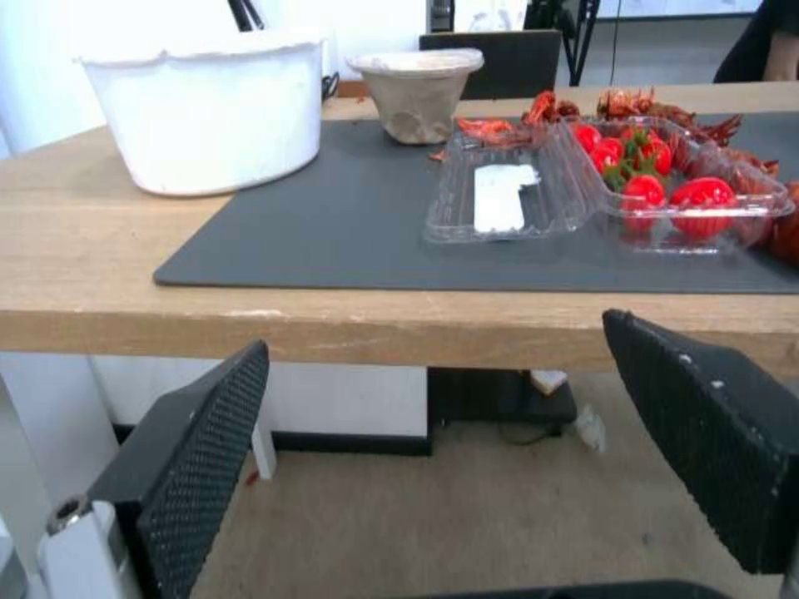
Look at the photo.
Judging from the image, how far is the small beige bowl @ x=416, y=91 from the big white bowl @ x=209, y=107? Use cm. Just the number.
18.9
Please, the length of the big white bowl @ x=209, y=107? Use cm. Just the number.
18.7
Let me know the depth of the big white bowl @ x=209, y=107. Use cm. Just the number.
32.5
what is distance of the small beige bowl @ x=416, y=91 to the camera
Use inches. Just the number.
15.7
